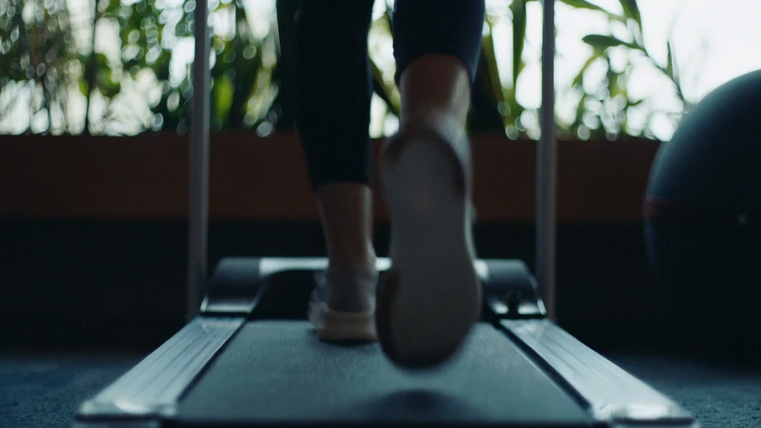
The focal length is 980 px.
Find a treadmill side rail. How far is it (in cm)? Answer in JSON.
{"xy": [597, 377], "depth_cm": 115.3}
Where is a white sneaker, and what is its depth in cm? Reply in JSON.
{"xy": [426, 251], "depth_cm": 98.3}
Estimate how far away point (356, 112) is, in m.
1.285
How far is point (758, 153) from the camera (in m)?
1.565
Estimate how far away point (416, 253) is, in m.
0.985
